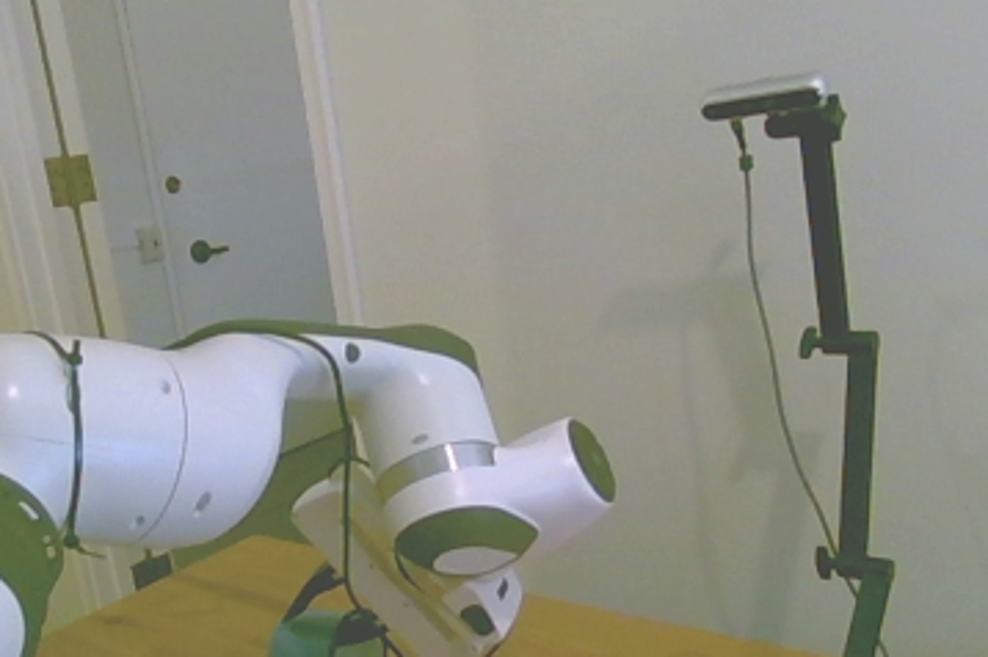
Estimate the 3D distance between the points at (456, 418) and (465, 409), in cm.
1.1
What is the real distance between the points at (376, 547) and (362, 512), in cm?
3.6
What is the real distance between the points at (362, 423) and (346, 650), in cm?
27.9
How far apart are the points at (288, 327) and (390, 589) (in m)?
0.303
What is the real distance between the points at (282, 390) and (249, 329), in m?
0.052
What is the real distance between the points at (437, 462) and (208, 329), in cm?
18.2
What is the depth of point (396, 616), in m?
0.918
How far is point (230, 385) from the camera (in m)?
0.580
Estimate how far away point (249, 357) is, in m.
0.620
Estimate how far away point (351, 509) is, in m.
0.883
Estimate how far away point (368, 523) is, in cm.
88.3
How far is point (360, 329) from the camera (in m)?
0.745
